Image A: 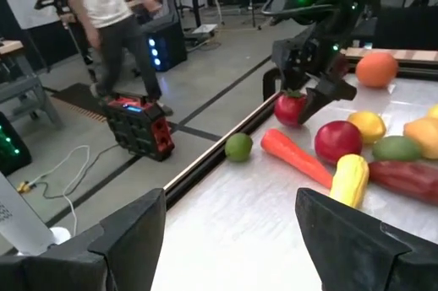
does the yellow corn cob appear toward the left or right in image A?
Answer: right
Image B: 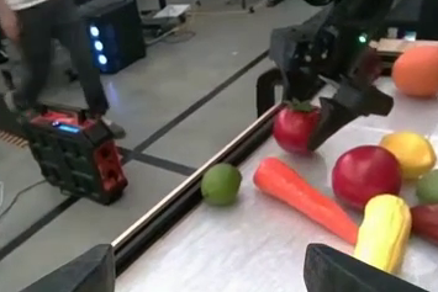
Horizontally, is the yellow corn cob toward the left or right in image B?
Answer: right
